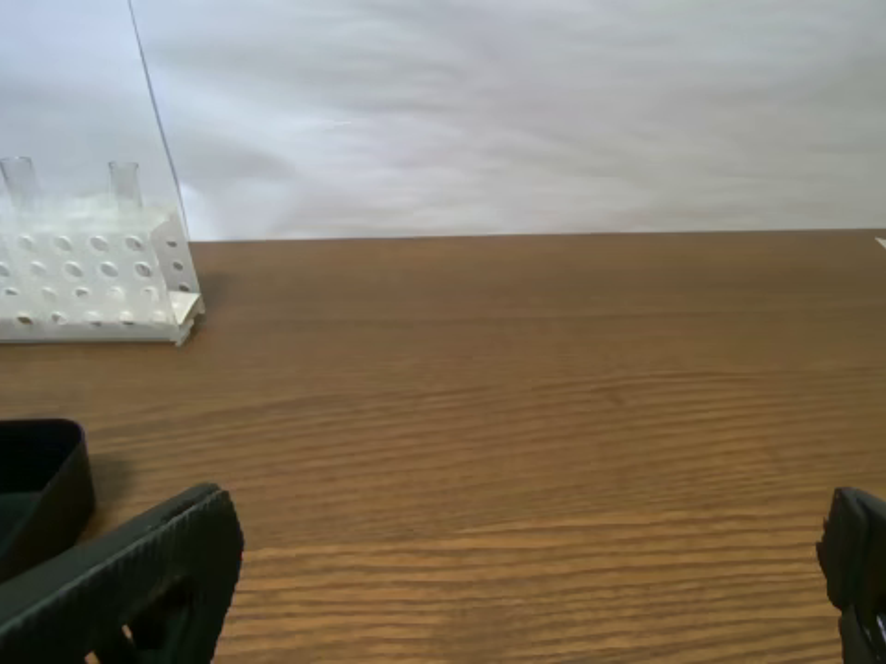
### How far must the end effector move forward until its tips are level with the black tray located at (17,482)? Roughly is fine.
Approximately 16 cm

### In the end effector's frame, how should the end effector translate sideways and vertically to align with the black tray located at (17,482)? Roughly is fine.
Left 27 cm, then down 14 cm

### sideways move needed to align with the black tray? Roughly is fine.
Left 27 cm

